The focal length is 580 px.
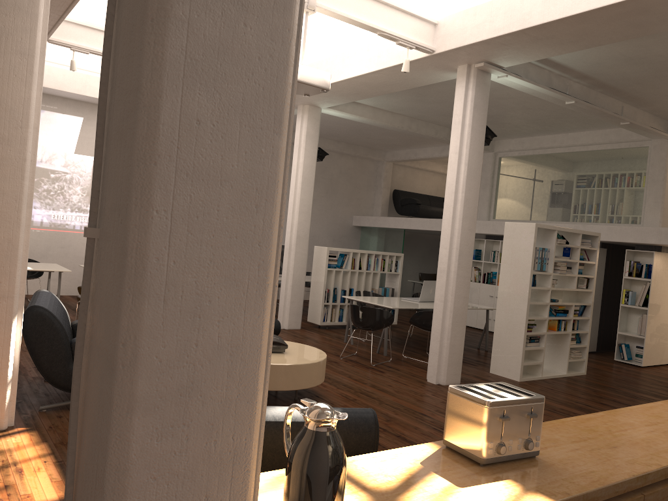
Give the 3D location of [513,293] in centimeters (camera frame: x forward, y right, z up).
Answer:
(1002, 311, -75)

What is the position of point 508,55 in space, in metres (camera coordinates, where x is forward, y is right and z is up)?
(8.37, 2.52, 2.83)

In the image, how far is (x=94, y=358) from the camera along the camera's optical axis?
61.1 inches

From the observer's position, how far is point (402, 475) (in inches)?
93.7

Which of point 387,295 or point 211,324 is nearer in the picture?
point 211,324

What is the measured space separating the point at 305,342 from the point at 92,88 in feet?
27.0

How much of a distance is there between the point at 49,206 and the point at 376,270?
8356mm

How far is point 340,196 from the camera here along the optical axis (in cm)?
1974

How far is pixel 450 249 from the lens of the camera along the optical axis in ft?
29.6

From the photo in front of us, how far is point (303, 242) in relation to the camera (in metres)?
12.9

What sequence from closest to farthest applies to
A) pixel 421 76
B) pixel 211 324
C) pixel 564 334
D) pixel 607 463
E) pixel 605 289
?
pixel 211 324 < pixel 607 463 < pixel 421 76 < pixel 564 334 < pixel 605 289

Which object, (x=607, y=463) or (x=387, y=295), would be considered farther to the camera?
(x=387, y=295)

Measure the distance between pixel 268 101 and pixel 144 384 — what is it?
79 cm

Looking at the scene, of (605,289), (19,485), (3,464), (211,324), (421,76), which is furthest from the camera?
(605,289)

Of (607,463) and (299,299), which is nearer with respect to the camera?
(607,463)

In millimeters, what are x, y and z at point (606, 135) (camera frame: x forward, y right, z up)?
(13781, 6488, 2743)

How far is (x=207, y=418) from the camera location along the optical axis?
4.92 ft

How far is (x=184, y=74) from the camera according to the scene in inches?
55.1

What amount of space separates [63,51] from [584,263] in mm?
13106

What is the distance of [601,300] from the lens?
13753 mm

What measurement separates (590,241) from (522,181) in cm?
535

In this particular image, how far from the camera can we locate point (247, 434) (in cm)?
157

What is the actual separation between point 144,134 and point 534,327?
9.98 metres
